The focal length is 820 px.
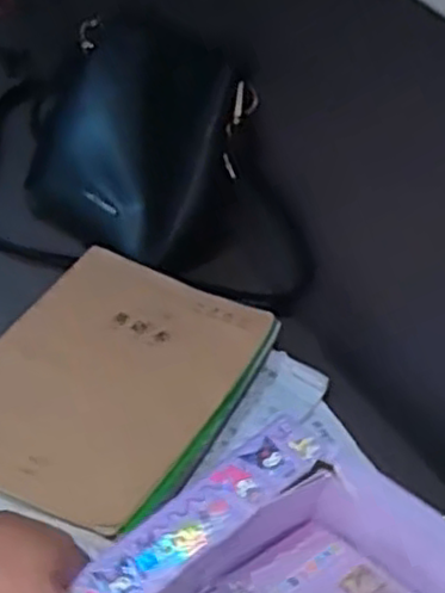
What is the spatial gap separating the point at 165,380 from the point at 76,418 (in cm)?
7.6

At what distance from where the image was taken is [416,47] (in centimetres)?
64.0

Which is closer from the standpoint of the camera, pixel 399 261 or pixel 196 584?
pixel 196 584

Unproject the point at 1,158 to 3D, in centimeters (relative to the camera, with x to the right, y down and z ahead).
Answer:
(-21.4, -13.2, 81.0)

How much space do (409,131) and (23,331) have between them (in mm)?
335

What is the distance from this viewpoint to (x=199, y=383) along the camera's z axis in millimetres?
608

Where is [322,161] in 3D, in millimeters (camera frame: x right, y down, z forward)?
(79, -104, 688)

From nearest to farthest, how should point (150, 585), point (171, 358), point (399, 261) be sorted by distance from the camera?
point (150, 585)
point (171, 358)
point (399, 261)

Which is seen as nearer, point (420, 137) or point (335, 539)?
point (335, 539)

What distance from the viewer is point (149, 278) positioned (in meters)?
0.703

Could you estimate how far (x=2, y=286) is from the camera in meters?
0.734

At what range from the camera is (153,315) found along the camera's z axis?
26.24 inches

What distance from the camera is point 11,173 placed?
31.12 inches

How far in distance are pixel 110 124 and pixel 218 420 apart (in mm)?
301

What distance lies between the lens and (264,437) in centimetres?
52.6

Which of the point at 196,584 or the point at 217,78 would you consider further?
the point at 217,78

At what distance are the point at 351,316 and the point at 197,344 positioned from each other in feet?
0.483

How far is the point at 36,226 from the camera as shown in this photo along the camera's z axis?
2.509ft

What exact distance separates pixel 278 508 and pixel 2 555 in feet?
0.689

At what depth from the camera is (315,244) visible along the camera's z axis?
0.714 metres

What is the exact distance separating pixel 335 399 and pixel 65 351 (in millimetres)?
220

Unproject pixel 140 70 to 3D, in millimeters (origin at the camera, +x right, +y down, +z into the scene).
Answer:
(-74, -195, 761)

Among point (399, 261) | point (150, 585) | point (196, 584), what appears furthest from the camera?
point (399, 261)
